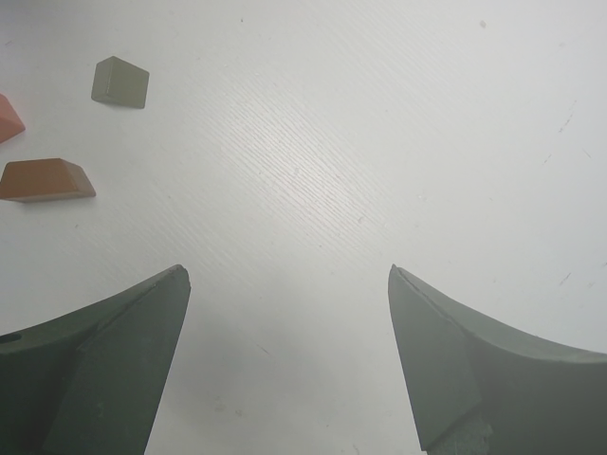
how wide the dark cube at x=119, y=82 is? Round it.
4 cm
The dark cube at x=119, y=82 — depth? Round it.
27 cm
